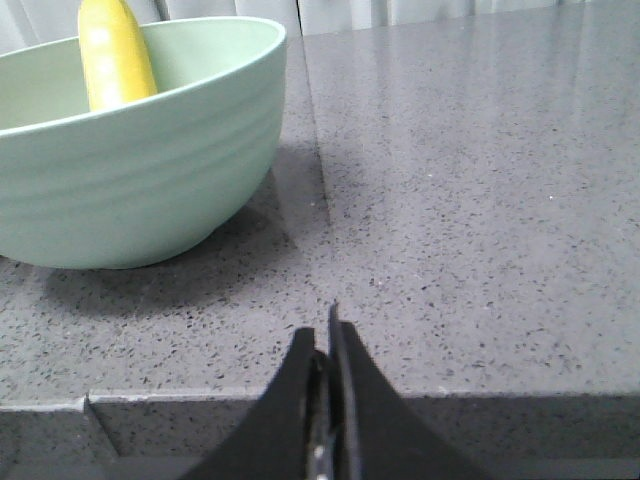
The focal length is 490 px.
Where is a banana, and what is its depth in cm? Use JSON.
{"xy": [116, 65], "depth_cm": 29.0}
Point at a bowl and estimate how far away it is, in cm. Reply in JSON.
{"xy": [121, 187], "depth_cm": 19.3}
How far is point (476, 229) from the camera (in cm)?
25.5
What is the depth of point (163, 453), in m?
0.203
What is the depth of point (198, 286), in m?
0.244
